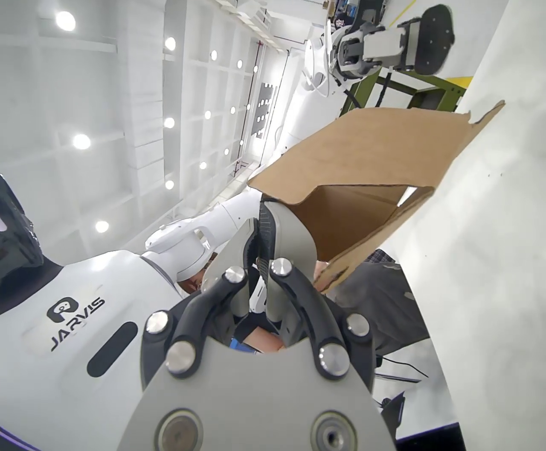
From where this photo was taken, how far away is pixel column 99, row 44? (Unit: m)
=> 2.696 m
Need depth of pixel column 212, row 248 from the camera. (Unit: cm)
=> 50.7 cm
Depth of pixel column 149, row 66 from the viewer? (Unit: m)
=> 3.435 m
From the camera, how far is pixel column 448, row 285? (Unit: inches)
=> 12.4 in
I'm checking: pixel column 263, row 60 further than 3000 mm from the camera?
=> yes
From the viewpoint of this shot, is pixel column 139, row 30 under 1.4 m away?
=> no
